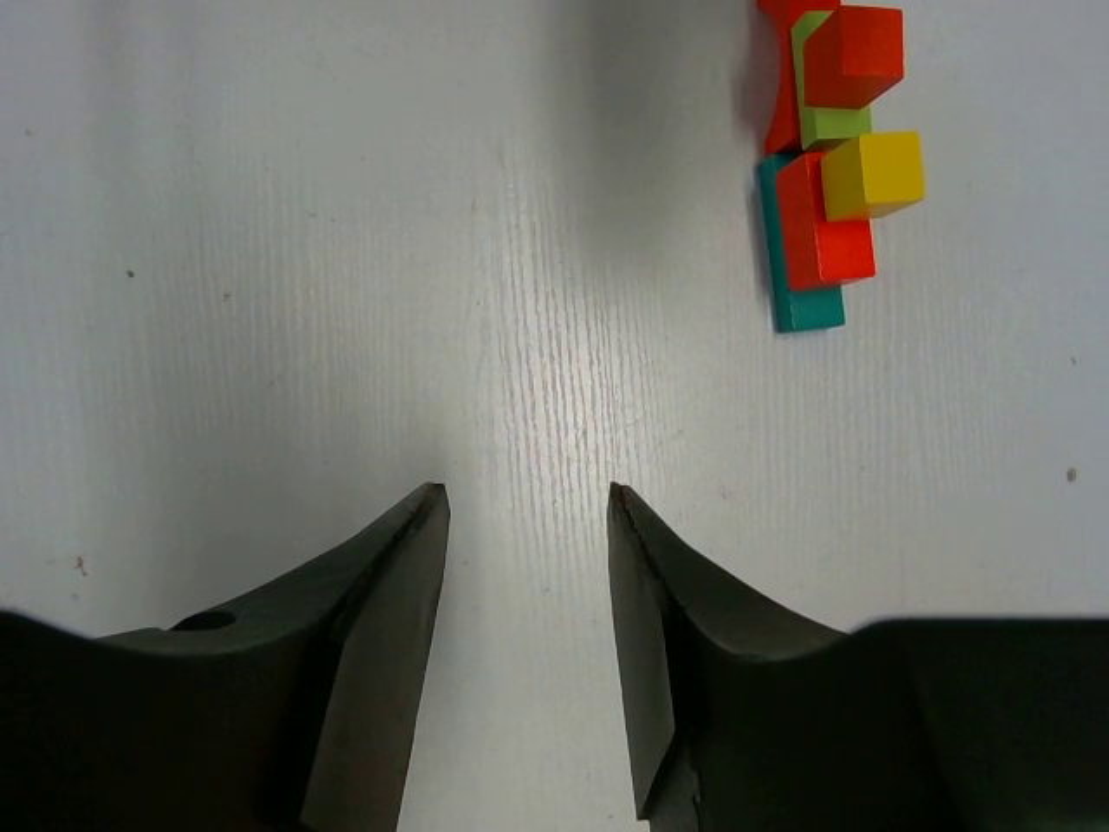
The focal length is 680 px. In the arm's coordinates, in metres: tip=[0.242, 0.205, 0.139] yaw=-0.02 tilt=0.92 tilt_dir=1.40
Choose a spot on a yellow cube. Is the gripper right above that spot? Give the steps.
Yellow cube: pixel (872, 174)
Spot straight below the gripper: (477, 473)
Offset right in the picture: about 0.132 m
Offset up in the picture: about 0.110 m
Picture right, in the arm's axes = (cos(yaw), sin(yaw)) = (cos(-0.02), sin(-0.02)) = (1.000, -0.020)
Picture up, in the arm's axes = (-sin(yaw), cos(yaw)) = (0.020, 1.000)
Move = offset right * picture right + offset up * picture up = 0.132 * (1.000, -0.020) + 0.110 * (0.020, 1.000) = (0.134, 0.107) m
Target = tip + move = (0.242, 0.205) + (0.134, 0.107) = (0.376, 0.312) m
Length of the move = sqrt(0.134^2 + 0.107^2) = 0.171 m
Lined up (within 0.02 m)? 0.171 >= 0.02, so no
